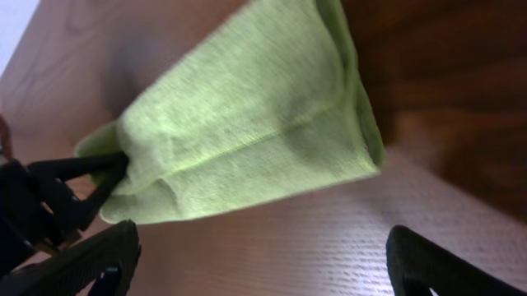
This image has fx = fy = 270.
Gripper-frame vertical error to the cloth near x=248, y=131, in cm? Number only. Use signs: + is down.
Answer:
-1.6
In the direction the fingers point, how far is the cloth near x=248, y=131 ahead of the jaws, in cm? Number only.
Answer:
7.1
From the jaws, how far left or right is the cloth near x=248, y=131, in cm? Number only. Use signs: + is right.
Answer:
-0.8
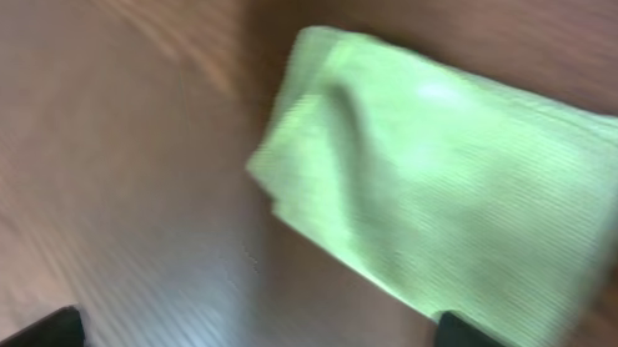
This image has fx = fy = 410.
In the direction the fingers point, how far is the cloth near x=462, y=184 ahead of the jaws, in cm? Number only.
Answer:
10.2
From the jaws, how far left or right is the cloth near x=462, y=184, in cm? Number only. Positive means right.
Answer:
+9.7
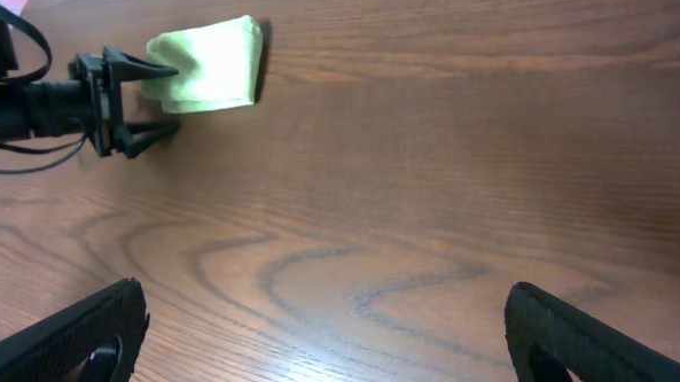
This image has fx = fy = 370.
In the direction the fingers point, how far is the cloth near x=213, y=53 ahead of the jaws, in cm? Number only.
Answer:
40.4
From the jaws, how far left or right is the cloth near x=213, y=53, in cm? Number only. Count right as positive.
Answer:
-13.5
